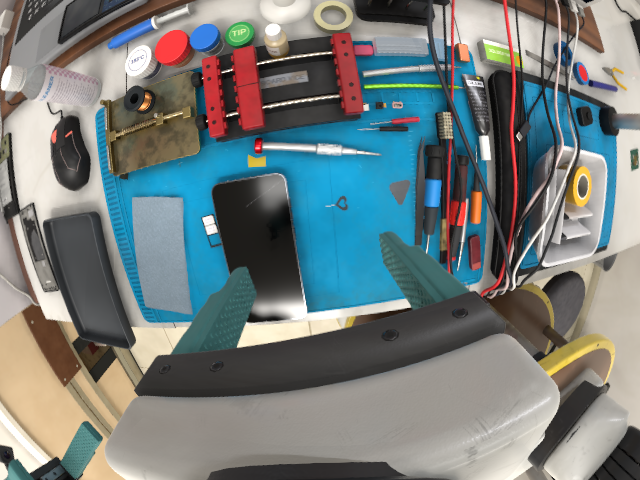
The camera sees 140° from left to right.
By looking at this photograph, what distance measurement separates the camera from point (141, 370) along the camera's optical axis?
4.276 feet

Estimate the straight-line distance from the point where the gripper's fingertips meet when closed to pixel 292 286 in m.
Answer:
0.092

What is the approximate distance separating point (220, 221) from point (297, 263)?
0.088m

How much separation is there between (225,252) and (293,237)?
2.84 inches

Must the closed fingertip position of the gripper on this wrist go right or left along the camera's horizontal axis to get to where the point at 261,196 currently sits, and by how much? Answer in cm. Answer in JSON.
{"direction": "left", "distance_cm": 5.2}

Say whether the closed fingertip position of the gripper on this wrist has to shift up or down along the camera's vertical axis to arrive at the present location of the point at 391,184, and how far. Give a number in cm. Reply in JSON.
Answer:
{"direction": "up", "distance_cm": 7.3}

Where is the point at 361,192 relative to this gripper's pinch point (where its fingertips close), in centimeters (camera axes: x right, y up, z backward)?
(4.4, 6.5, -6.8)

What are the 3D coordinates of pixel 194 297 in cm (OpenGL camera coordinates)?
(-14.8, -6.8, -28.1)

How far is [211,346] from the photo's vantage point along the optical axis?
4.15 inches

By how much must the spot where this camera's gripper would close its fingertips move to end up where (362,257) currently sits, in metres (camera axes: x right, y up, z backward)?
(0.048, 0.000, -0.087)

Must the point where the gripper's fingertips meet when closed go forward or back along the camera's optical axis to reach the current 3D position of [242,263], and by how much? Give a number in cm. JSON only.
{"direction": "forward", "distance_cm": 7.4}

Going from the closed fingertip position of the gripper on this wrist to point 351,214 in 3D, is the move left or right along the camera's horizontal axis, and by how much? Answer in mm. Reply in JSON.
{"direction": "right", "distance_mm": 35}

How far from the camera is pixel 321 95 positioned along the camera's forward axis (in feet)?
0.708

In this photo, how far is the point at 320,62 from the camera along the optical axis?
0.202 m

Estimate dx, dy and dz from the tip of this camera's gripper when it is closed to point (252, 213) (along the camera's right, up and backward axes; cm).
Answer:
(-6.1, 4.4, -6.0)

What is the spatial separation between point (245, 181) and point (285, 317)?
5.90 inches

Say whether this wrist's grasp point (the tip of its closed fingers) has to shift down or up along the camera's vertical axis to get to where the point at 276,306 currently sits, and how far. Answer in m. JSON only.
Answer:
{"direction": "down", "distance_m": 0.053}

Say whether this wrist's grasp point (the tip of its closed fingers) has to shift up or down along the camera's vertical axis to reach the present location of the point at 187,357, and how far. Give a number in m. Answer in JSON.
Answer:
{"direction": "down", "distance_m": 0.021}

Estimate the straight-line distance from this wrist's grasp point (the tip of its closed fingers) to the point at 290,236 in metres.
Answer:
0.076

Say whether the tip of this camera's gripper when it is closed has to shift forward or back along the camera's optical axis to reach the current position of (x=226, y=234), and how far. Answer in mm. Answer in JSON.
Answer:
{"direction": "forward", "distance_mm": 65}
